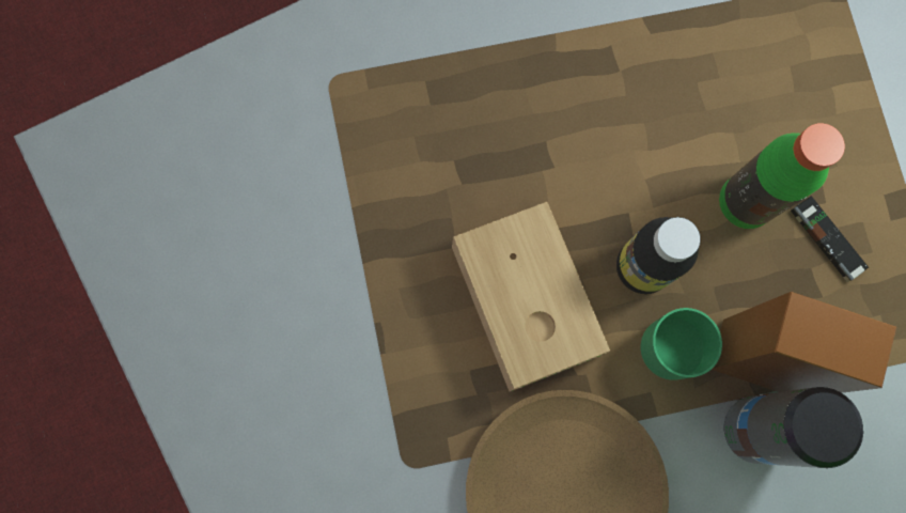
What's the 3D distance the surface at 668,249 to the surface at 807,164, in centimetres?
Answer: 11 centimeters
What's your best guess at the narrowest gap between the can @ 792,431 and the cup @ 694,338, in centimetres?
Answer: 4 centimeters
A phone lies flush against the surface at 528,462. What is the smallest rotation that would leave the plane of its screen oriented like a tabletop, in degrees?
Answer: 0°
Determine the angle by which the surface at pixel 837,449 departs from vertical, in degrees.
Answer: 90°
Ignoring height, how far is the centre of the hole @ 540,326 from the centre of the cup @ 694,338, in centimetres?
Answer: 11 centimeters
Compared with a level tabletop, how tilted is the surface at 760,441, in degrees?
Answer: 90°
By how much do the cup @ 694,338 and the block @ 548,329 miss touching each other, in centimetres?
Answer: 3 centimeters
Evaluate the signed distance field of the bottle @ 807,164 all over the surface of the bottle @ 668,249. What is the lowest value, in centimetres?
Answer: 6 centimeters
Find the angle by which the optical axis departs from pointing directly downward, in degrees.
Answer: 12°
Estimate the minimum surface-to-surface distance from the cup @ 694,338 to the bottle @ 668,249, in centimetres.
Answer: 2 centimeters
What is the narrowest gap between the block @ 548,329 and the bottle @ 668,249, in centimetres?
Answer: 4 centimeters
